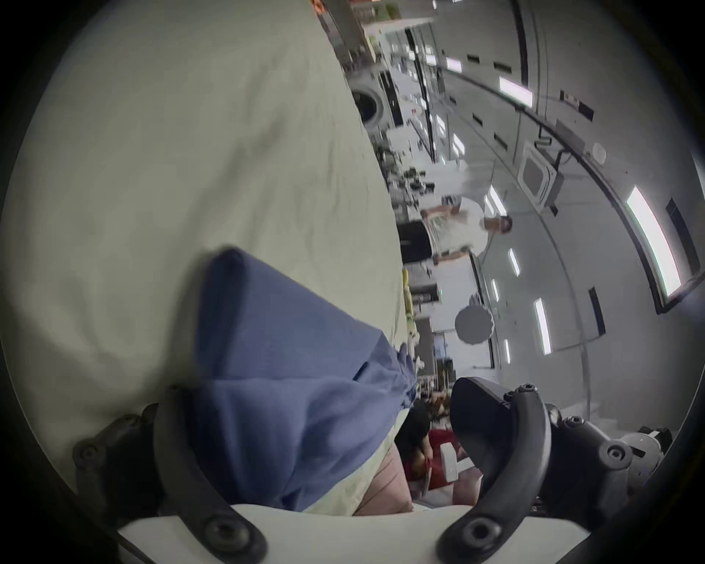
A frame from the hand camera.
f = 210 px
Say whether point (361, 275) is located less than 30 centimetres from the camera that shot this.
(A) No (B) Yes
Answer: (A) No
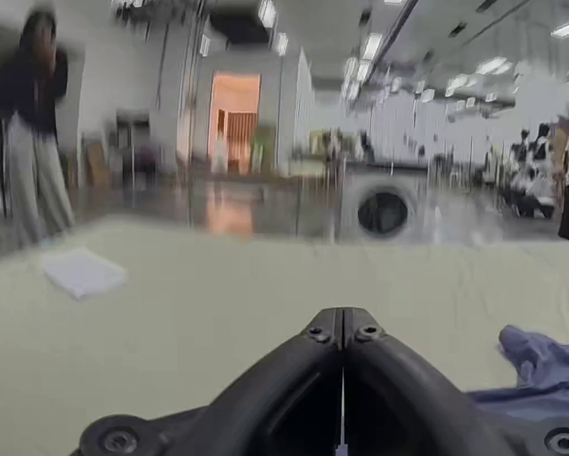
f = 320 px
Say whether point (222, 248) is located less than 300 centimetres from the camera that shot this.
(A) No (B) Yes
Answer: (B) Yes
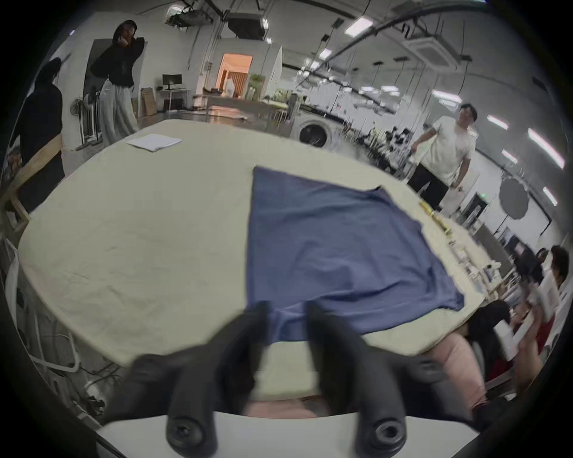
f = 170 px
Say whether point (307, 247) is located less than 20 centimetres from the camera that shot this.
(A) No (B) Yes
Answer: (A) No
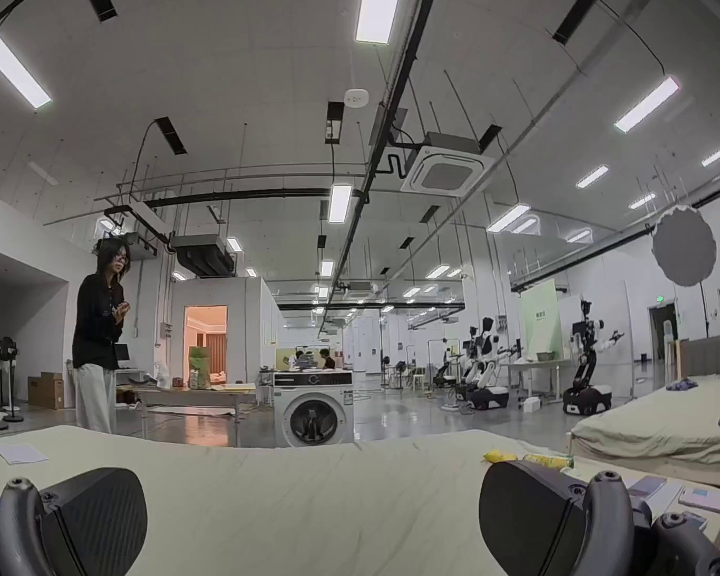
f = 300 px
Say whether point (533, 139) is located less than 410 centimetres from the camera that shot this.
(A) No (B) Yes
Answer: (A) No
